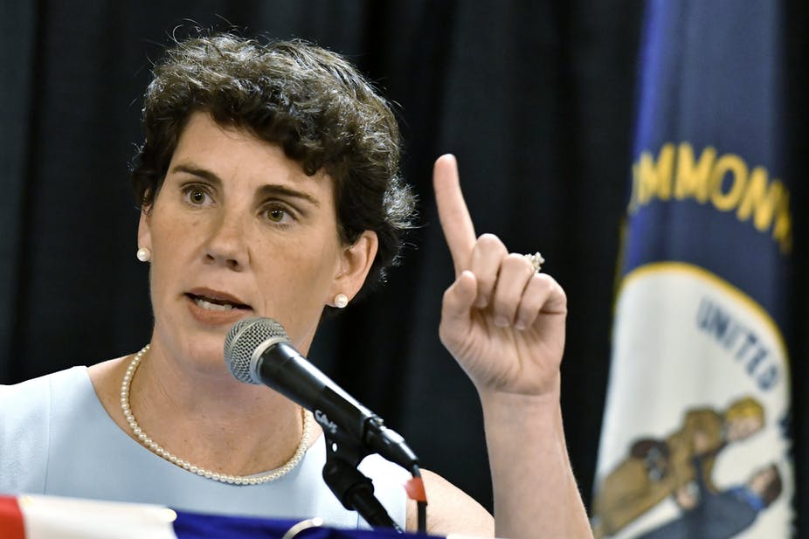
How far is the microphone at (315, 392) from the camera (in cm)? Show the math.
Opposite edges: (245, 318), (409, 470)
True span across the line of sight ≈ 16.0 cm
Span in pixels = √((409 − 245)² + (470 − 318)²) = 224 px
Focal length ≈ 5870 px
Depth = focal length × true span ÷ span in pixels = 5870 × 16.0 ÷ 224 = 419.3 cm
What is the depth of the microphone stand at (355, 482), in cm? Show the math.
Opposite edges: (323, 430), (376, 528)
True span across the line of sight ≈ 8.0 cm
Span in pixels = √((376 − 323)² + (528 − 430)²) = 111 px
Depth = focal length × true span ÷ span in pixels = 5870 × 8.0 ÷ 111 = 423.1 cm
